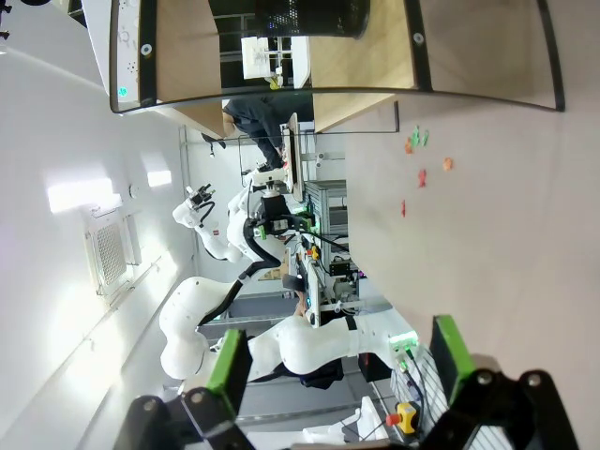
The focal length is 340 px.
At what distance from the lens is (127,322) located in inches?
122.02

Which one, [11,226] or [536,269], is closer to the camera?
[536,269]

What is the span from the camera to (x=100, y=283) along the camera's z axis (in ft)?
8.871

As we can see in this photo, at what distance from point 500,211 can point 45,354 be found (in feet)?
8.078

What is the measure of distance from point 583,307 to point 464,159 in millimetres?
237

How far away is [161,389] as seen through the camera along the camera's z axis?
367.1cm

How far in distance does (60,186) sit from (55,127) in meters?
0.471

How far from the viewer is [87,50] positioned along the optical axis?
2470 mm

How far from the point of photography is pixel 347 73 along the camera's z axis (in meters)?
0.344

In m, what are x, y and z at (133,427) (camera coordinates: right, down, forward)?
(-0.052, 0.064, 0.091)

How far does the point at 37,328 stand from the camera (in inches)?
67.44

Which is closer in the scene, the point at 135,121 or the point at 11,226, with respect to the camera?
the point at 11,226

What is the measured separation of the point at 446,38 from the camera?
36.4cm

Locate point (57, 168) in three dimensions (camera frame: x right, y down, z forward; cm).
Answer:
(-180.3, -50.7, 215.6)

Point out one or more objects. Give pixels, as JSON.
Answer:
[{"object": "shelf", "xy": [281, 57]}]

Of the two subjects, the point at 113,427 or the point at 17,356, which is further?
the point at 113,427

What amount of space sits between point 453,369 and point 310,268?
8.108 feet

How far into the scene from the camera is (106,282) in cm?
280.6
